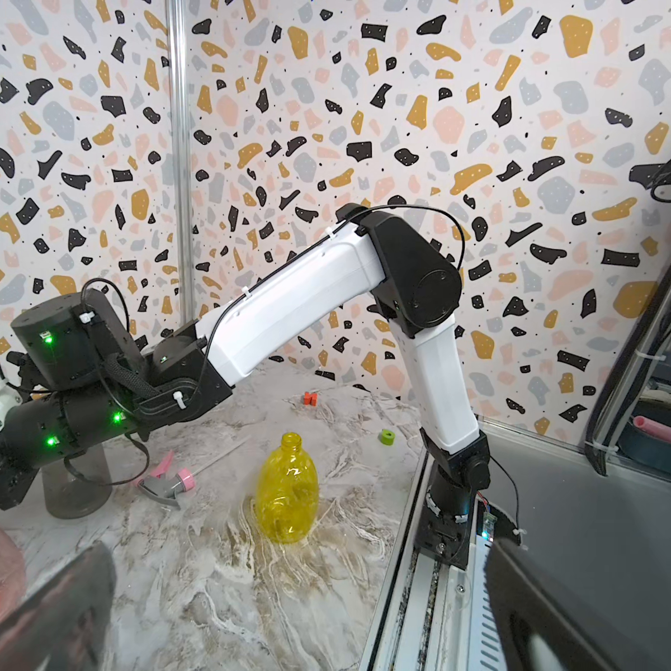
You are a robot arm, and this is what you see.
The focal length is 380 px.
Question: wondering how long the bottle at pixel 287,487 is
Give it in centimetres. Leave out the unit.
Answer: 14.2

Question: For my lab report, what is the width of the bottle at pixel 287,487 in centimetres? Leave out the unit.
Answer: 8.2

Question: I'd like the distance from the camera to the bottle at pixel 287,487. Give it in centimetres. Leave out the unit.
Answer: 48.9

